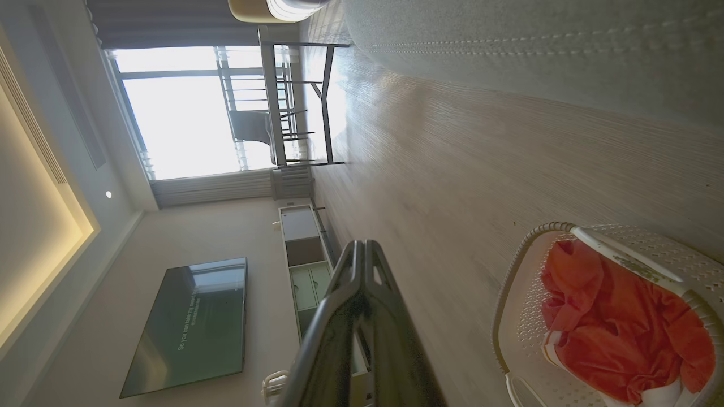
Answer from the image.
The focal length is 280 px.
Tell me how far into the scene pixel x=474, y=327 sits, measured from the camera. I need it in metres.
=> Close to 0.780 m.
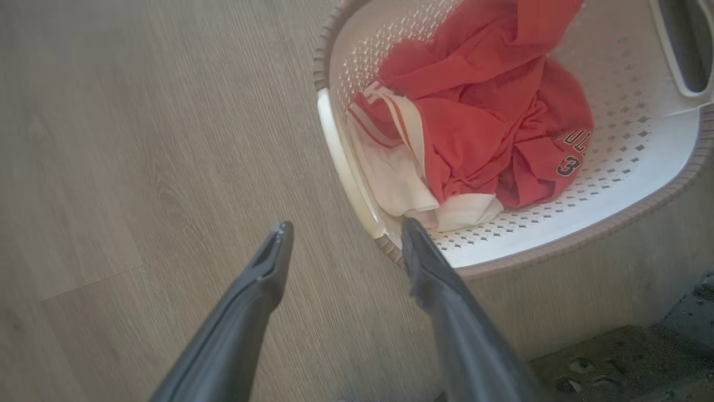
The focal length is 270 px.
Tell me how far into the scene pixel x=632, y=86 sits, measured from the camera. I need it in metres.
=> Close to 0.239 m.
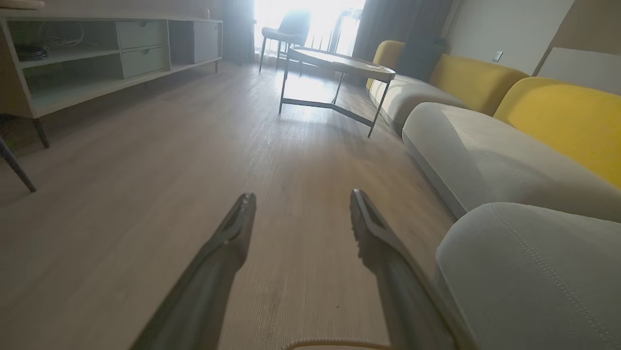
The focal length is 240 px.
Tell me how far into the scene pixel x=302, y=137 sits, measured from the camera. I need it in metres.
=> Close to 1.544 m.
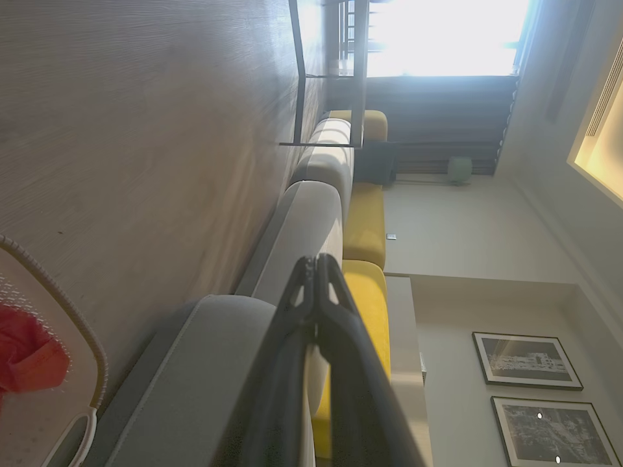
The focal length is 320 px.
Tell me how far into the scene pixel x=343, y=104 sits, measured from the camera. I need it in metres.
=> Close to 3.262 m.
